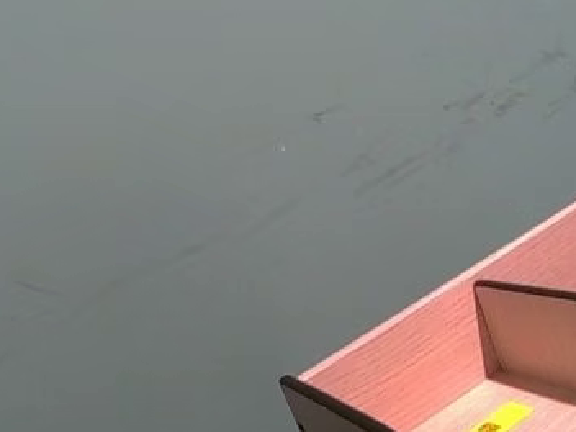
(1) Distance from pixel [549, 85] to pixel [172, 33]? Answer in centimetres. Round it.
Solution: 28
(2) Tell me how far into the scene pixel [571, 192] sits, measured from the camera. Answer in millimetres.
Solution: 512
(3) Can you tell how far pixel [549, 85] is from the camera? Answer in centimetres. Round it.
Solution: 49
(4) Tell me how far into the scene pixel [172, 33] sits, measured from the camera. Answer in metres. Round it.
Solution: 0.37
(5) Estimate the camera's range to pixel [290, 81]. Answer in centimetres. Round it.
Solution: 41
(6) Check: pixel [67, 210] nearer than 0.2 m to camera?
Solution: No.
